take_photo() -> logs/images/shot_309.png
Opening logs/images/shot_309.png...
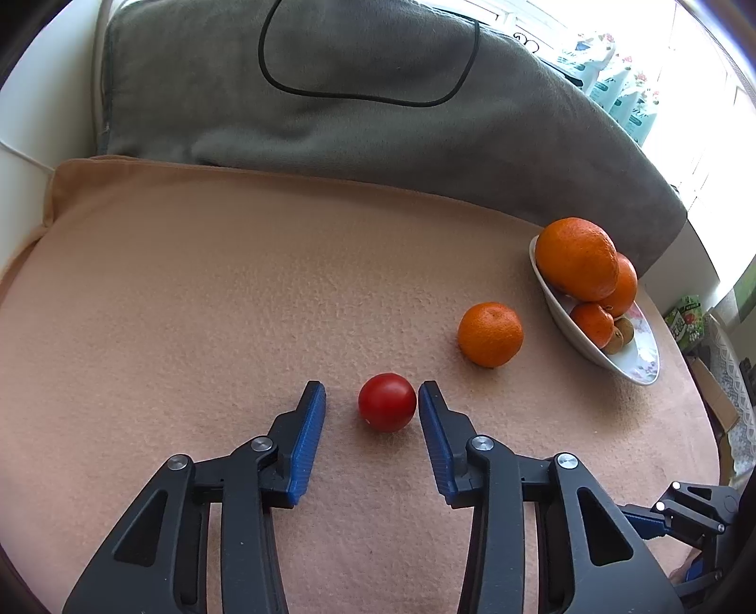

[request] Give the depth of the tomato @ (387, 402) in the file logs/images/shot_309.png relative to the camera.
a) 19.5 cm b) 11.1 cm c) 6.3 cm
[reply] b)
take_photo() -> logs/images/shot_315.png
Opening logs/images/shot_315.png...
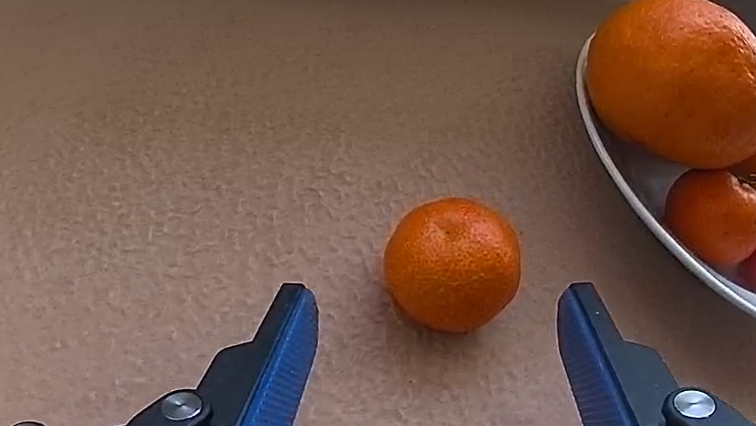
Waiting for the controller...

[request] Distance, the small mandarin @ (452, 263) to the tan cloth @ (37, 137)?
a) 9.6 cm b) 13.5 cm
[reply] b)
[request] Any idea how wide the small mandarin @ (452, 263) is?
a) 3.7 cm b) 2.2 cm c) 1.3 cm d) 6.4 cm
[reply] a)
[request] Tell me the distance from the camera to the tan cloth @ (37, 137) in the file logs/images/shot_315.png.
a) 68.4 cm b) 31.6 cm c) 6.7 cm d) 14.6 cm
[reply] d)
